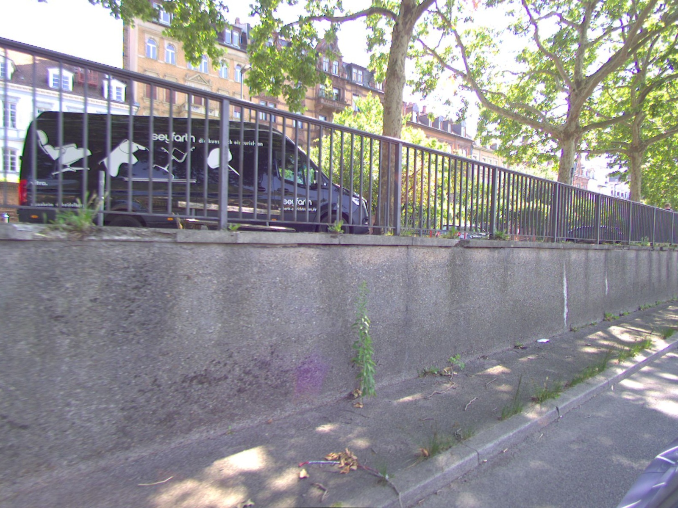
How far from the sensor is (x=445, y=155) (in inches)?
196

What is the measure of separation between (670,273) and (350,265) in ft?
37.7

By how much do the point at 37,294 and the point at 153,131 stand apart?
3.97ft

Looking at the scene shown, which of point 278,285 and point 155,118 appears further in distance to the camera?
point 278,285

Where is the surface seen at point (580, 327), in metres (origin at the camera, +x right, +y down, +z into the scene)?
(4.14, 1.21, 7.30)

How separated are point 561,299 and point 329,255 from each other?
4.87m

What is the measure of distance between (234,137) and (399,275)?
209 cm

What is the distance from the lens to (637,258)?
9.47 m

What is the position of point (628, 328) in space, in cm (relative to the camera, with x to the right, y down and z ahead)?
(501, 125, 739)

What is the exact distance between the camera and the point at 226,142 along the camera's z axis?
10.3 ft

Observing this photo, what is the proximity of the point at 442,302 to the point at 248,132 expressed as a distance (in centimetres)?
280

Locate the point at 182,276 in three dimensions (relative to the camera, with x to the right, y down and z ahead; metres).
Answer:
(-1.07, 0.14, 2.86)

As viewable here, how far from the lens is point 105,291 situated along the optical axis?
2535mm

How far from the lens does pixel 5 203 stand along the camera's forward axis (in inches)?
91.9

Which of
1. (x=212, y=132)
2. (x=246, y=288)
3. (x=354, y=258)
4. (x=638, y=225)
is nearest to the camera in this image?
(x=212, y=132)

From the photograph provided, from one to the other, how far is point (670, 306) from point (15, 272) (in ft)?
41.4

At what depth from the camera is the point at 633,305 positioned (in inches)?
364

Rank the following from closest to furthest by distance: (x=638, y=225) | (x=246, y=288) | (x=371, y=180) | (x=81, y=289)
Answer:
(x=81, y=289) < (x=246, y=288) < (x=371, y=180) < (x=638, y=225)

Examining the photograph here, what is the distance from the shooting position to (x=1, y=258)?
2.22 meters

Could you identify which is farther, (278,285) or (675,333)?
(675,333)

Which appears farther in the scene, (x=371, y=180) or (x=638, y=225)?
(x=638, y=225)

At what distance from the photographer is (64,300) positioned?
2.41m

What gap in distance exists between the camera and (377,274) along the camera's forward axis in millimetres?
4100
